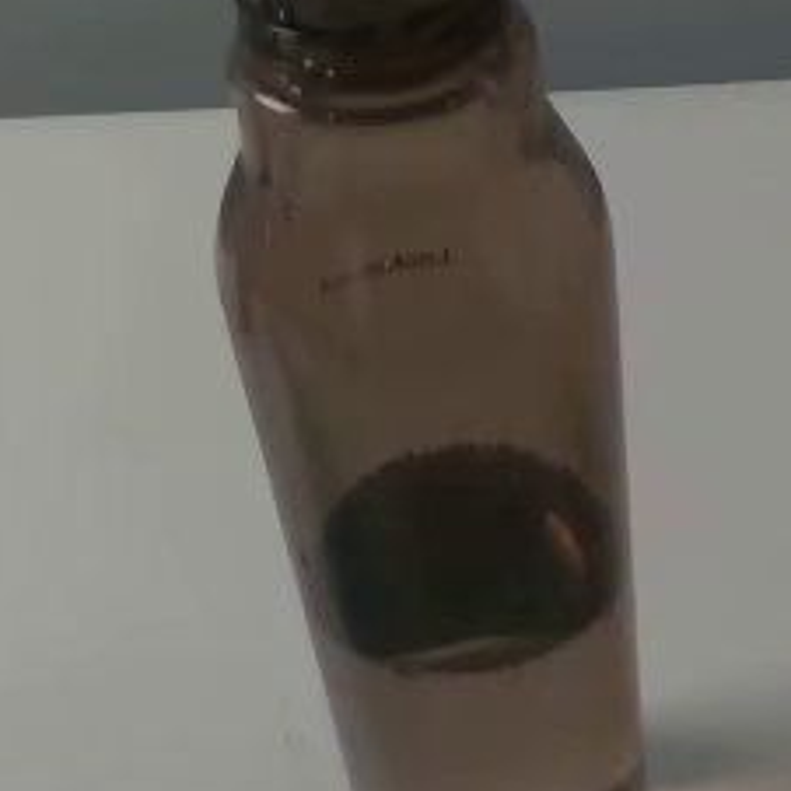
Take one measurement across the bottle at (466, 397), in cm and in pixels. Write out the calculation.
True size ≈ 6.1 cm
Endpoints: (252, 415), (618, 385)
Size in pixels = √((618 − 252)² + (415 − 385)²) = 367 px
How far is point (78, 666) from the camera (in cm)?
50.4
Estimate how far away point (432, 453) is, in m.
0.344
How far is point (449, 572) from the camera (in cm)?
36.6
